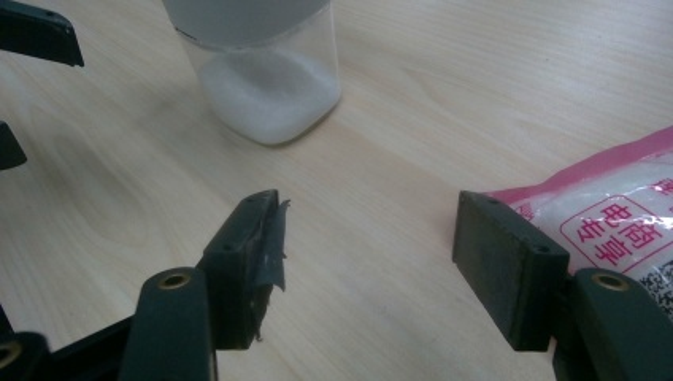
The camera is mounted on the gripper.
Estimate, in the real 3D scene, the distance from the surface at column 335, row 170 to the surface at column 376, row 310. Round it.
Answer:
3 inches
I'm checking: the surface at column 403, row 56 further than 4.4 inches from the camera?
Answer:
Yes
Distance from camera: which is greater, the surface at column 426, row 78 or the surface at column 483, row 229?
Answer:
The surface at column 426, row 78
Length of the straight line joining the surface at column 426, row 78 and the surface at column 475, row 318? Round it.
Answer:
6 inches
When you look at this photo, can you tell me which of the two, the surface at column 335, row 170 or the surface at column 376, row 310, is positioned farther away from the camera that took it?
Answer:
The surface at column 335, row 170
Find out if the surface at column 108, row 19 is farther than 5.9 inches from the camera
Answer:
Yes
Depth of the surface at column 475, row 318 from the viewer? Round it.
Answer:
6 inches
